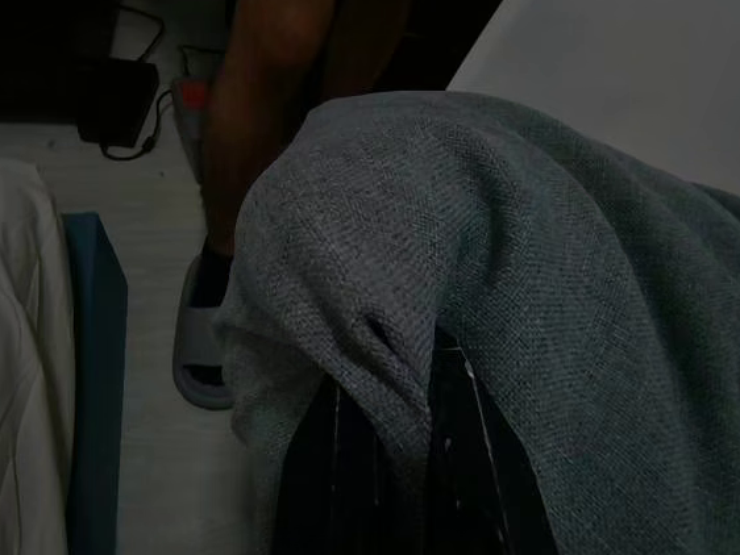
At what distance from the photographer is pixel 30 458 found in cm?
45.0

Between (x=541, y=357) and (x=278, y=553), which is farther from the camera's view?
(x=541, y=357)

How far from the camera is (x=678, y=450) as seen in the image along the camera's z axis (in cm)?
10.2

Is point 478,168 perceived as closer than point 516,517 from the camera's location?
No

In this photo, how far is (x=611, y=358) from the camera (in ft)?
0.340

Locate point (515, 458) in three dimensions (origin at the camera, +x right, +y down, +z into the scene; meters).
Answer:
(0.019, 0.024, 0.072)

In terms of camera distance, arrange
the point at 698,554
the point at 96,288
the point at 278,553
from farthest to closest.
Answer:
the point at 96,288
the point at 698,554
the point at 278,553

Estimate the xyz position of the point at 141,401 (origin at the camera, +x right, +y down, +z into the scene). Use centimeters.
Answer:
(-33.8, 18.5, 79.8)

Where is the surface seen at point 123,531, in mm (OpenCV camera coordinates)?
(-328, 339, 713)

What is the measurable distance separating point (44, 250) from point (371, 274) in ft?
1.814

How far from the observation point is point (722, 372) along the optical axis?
0.115 meters

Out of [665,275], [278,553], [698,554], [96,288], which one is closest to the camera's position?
[278,553]

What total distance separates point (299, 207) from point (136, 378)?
81.6cm

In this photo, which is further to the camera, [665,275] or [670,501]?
[665,275]

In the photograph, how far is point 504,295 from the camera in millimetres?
101

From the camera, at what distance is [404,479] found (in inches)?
2.98

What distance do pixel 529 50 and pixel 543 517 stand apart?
0.413 meters

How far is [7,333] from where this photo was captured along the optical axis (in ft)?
1.465

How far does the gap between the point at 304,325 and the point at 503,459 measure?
0.034 m

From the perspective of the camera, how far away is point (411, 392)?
76mm

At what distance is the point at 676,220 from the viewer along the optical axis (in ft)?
0.444

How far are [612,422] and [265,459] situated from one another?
0.068 meters

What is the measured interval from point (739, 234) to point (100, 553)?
733mm
